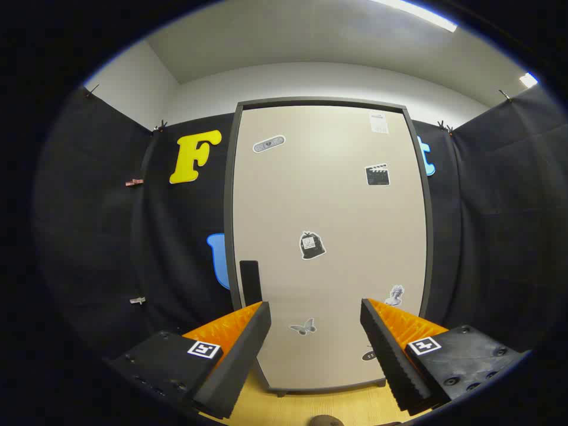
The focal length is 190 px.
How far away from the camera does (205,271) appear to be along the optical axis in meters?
0.741

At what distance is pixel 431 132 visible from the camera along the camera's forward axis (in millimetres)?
748

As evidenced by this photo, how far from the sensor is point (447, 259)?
0.665 metres

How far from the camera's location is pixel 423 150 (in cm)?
74.2

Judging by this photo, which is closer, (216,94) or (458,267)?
(458,267)

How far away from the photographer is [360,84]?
2.964ft

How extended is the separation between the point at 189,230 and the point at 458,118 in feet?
5.933

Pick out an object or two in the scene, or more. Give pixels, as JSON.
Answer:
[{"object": "dark handle", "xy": [249, 279]}, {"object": "light wooden floor", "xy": [316, 406]}, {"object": "shoe cabinet", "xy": [328, 194]}]

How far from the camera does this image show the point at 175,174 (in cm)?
82.8

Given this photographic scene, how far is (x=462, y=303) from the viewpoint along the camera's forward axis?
0.543 meters

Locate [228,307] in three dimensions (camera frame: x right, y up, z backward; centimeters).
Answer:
(-25.3, -44.8, -70.7)

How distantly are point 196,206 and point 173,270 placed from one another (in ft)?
1.145

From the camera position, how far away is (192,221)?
784 mm

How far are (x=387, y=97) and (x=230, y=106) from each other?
941mm

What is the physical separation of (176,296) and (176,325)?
0.199 metres

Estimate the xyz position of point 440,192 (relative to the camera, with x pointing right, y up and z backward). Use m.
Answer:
(0.749, 0.127, -0.712)

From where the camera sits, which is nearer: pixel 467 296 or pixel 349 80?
pixel 467 296
